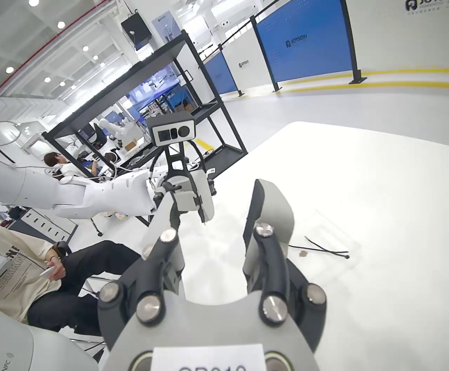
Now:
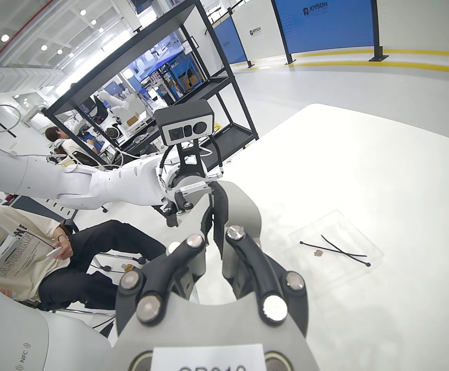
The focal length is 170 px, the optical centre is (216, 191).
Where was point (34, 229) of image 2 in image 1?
[27, 250]
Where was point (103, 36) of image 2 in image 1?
[104, 70]
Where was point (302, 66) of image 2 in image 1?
[288, 92]
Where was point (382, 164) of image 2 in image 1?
[357, 168]
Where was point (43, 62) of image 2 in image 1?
[46, 93]
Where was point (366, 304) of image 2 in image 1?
[352, 298]
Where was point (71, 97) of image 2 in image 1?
[70, 122]
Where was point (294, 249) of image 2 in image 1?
hidden
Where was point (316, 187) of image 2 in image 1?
[299, 192]
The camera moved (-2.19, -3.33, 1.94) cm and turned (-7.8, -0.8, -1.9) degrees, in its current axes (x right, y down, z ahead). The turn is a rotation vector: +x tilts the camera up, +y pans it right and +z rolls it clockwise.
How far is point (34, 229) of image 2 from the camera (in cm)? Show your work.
Match in image 1: (27, 250)
Lens distortion: too large to triangulate
Depth ≈ 83.0 cm
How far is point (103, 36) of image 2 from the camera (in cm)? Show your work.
Match in image 1: (104, 70)
Lens distortion: too large to triangulate
Depth ≈ 361.0 cm
